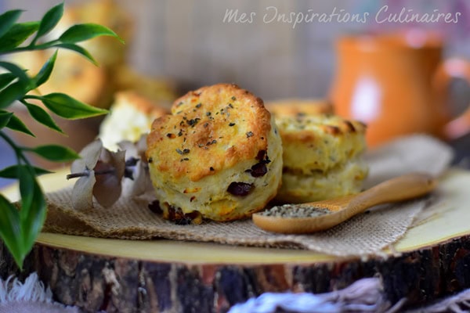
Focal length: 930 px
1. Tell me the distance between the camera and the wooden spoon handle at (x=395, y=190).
about 49.6 cm
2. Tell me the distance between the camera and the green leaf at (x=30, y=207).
about 39.3 cm
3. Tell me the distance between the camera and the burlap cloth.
about 43.6 cm
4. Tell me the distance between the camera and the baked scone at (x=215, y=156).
about 44.3 cm
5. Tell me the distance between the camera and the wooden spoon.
about 45.2 cm
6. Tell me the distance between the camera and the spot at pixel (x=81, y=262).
about 42.2 cm
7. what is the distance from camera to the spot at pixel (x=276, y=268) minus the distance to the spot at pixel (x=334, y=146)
about -8.4 cm
